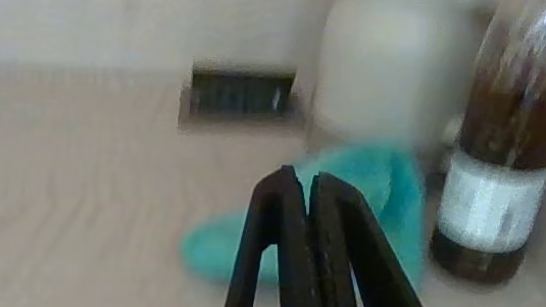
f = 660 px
| the spot at <498, 217> distance to camera | 16.6in |
| depth of the spot at <183, 64> | 32.3in |
| the spot at <524, 209> depth value | 16.7in |
| the spot at <479, 252> depth value | 17.2in |
